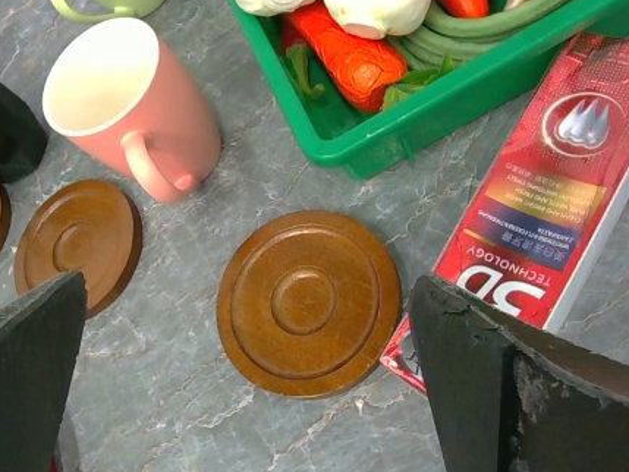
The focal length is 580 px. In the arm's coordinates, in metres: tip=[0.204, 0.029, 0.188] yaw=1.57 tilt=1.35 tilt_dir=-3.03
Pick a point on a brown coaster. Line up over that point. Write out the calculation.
Brown coaster: at (302, 302)
Spot straight below the gripper: (396, 388)
Gap right in the image ≈ -0.047 m
Gap up in the image ≈ 0.051 m
Image right, in the arm's axes = (cos(yaw), sin(yaw)) = (cos(1.57), sin(1.57)) = (0.001, 1.000)
Image up, in the arm's axes = (-sin(yaw), cos(yaw)) = (-1.000, 0.001)
Move = gap right · image right + gap up · image up = -0.047 · (0.001, 1.000) + 0.051 · (-1.000, 0.001) = (-0.051, -0.047) m
Goal = tip + move = (0.204, 0.029) + (-0.051, -0.047) = (0.153, -0.018) m
Distance to move = √((-0.051)² + (-0.047)²) = 0.069 m
Already lined up (within 0.02 m)? 0.069 ≥ 0.02, so no
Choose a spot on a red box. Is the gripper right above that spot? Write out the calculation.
Red box: at (563, 181)
Spot straight below the gripper: (396, 388)
Gap right in the image ≈ 0.095 m
Gap up in the image ≈ 0.080 m
Image right, in the arm's axes = (cos(yaw), sin(yaw)) = (cos(1.57), sin(1.57)) = (0.001, 1.000)
Image up, in the arm's axes = (-sin(yaw), cos(yaw)) = (-1.000, 0.001)
Move = gap right · image right + gap up · image up = 0.095 · (0.001, 1.000) + 0.080 · (-1.000, 0.001) = (-0.080, 0.095) m
Goal = tip + move = (0.204, 0.029) + (-0.080, 0.095) = (0.124, 0.124) m
Distance to move = √((-0.080)² + 0.095²) = 0.124 m
Lined up (within 0.02 m)? 0.124 ≥ 0.02, so no
